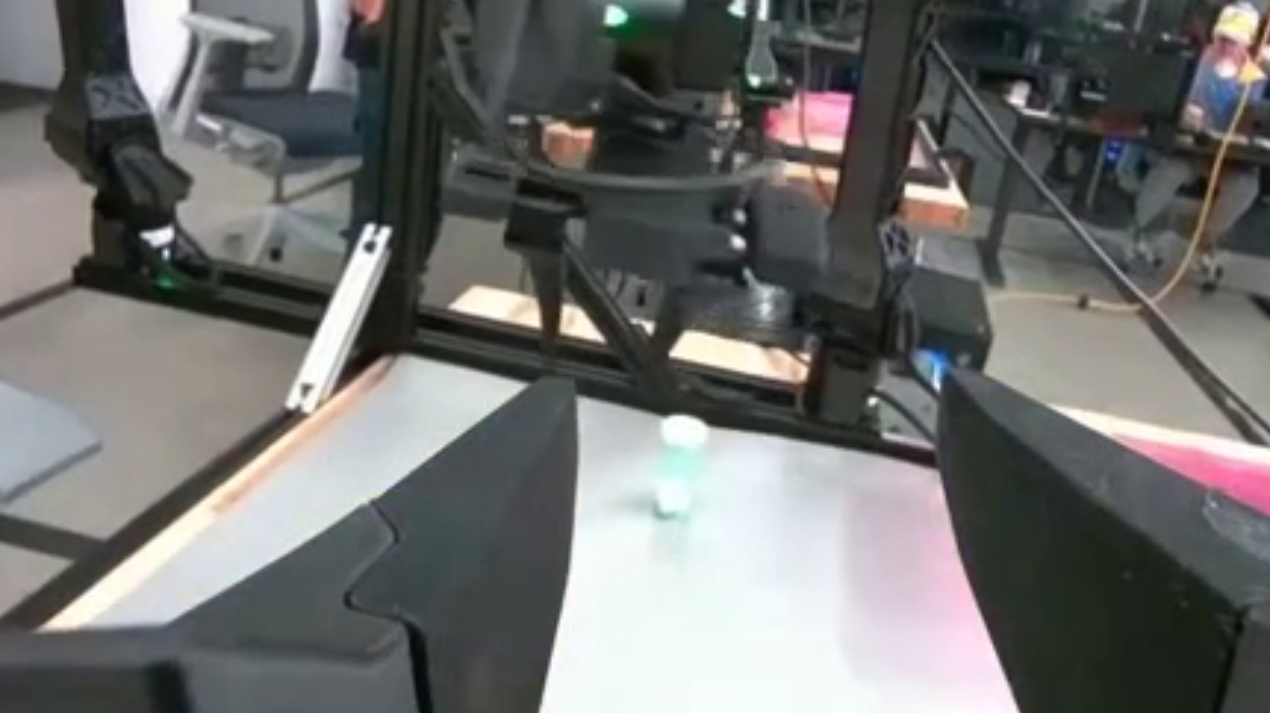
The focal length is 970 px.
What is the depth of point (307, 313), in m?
0.789
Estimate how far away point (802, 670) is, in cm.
51.2
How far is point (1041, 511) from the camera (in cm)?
8.7
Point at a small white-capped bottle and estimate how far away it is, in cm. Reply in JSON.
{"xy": [682, 431], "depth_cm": 66.3}
